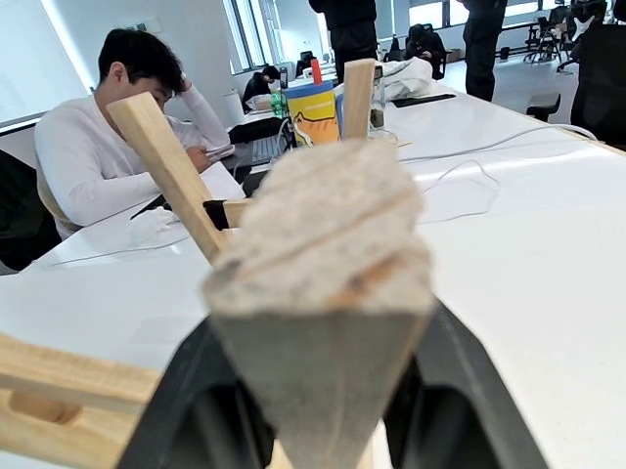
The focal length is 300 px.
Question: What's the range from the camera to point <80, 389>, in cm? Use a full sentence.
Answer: The scene depth at point <80, 389> is 12.2 centimeters.

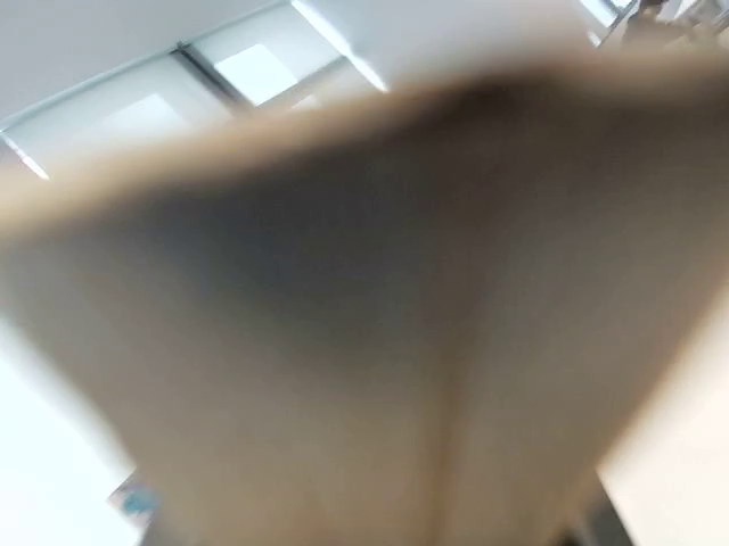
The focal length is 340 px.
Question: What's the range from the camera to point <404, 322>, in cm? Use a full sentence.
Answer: The scene depth at point <404, 322> is 8.7 centimeters.

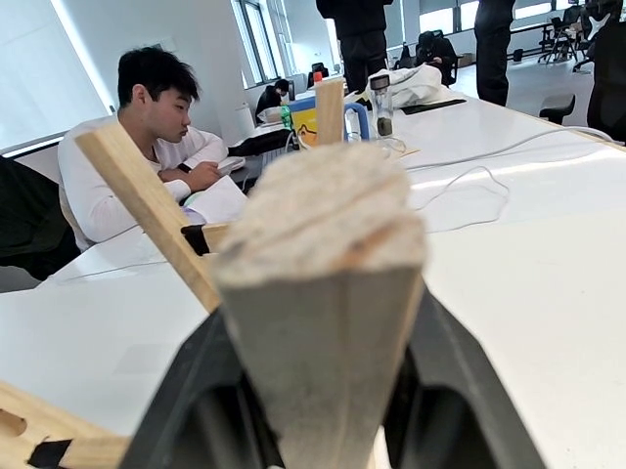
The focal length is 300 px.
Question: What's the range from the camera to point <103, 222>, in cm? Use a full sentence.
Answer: The scene depth at point <103, 222> is 74.8 centimeters.

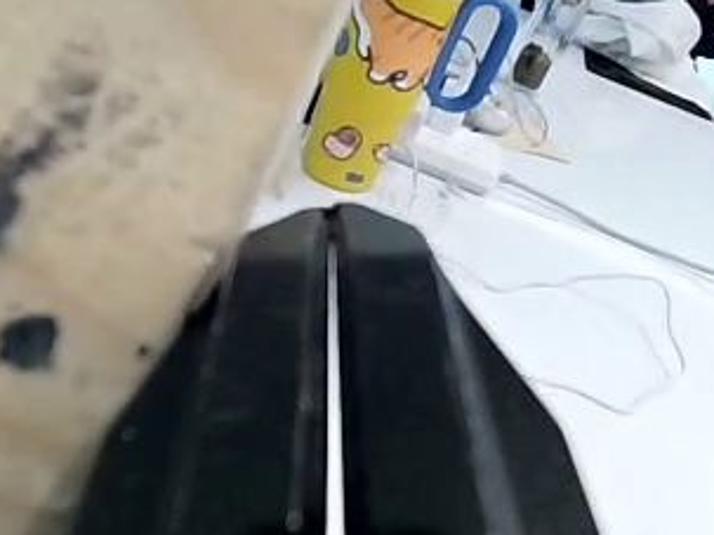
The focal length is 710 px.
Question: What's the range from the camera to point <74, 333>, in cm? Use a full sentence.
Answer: The scene depth at point <74, 333> is 6.9 centimeters.

